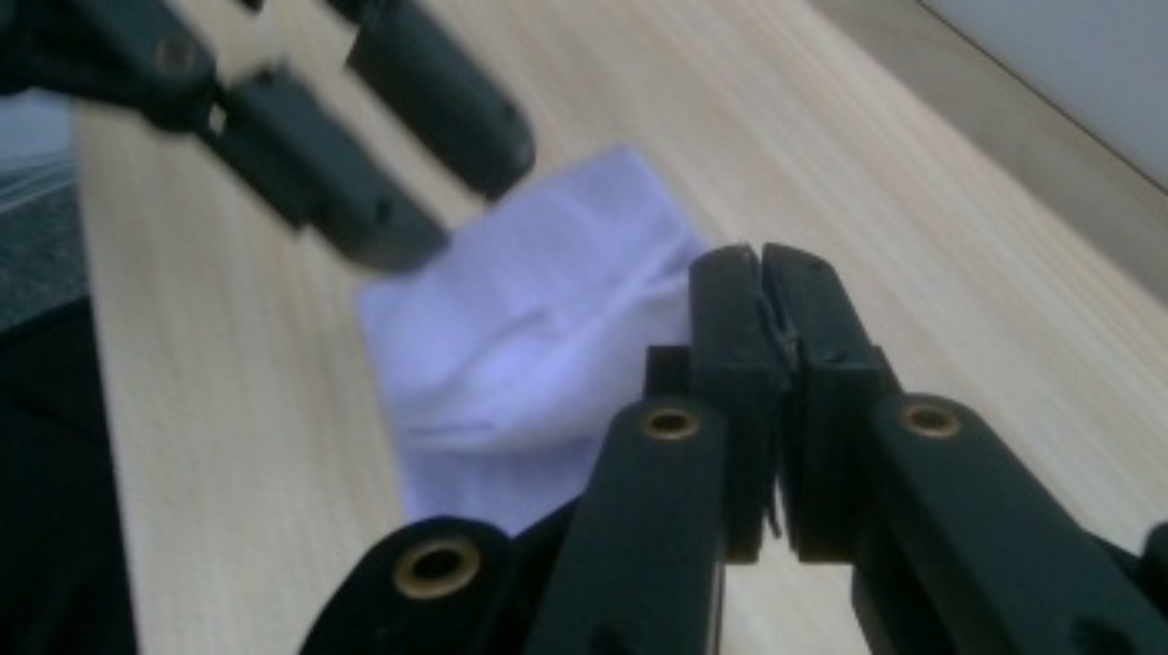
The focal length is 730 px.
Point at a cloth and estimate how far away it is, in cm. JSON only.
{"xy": [514, 330], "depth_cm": 18.2}
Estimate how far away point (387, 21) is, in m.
0.13
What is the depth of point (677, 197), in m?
0.21
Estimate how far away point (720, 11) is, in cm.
25.4
